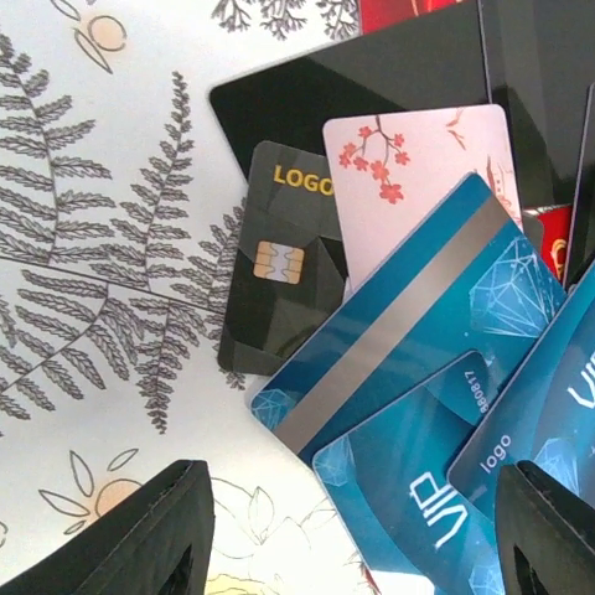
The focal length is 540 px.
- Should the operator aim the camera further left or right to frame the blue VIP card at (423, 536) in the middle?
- Right
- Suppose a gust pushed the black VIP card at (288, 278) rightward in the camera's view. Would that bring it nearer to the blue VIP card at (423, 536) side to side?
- Yes
